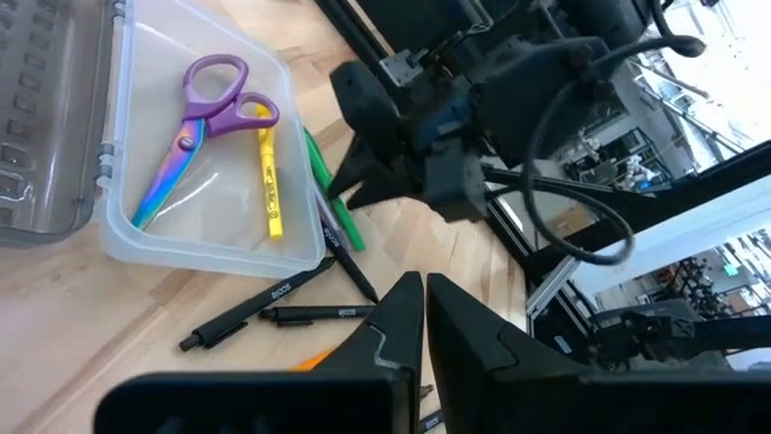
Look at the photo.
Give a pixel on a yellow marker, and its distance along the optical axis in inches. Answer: <270, 175>, 12 inches
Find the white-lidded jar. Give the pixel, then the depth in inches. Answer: There isn't a white-lidded jar in this view.
